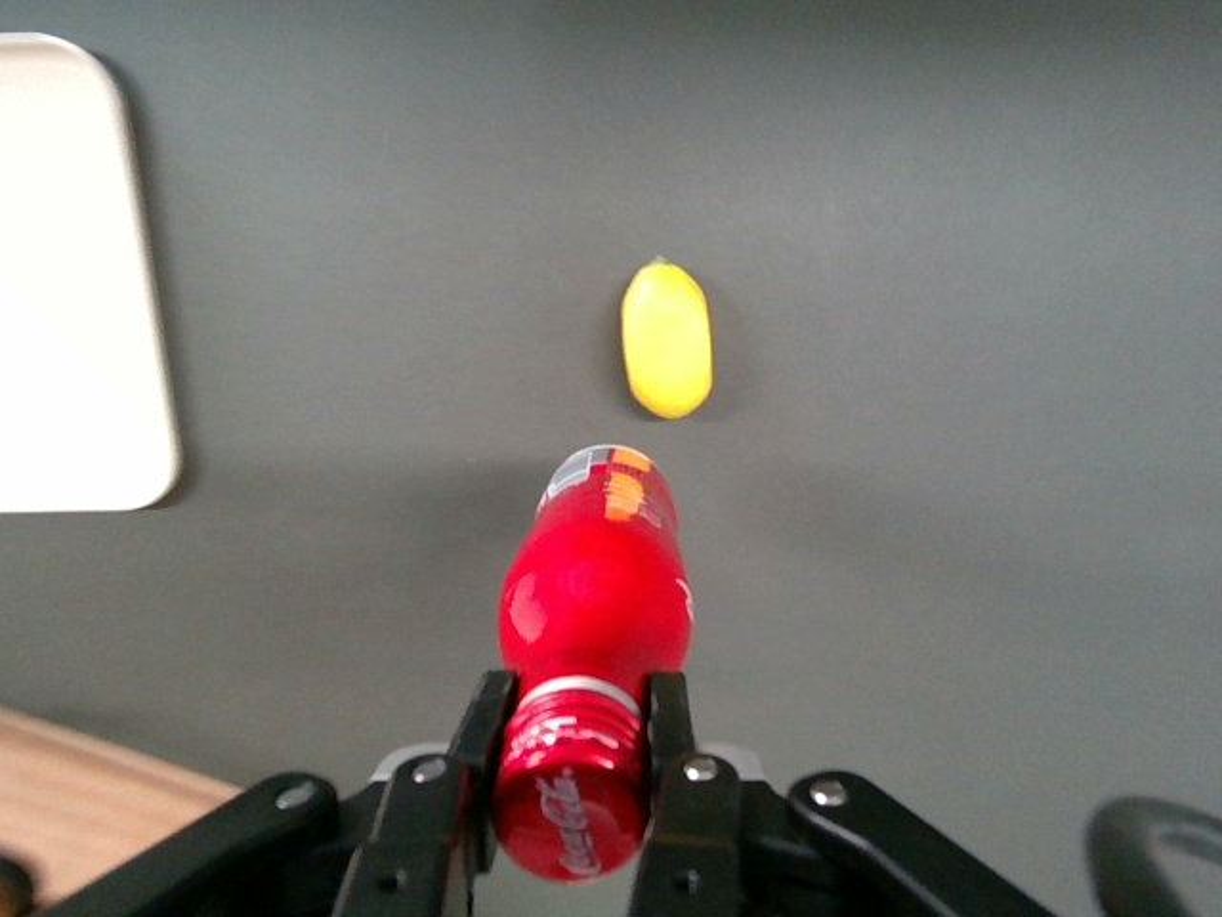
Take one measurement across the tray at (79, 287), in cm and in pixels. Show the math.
Real span ≈ 26.3 cm
Edges: (91, 56), (91, 511)
Apparent span = 511 - 56 = 455 px
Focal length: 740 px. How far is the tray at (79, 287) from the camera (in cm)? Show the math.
Depth = focal length × real span / apparent span = 740 × 26.3 / 455 = 42.8 cm
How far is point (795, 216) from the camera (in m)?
0.421
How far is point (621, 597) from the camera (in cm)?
16.1
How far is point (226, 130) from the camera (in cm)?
41.3
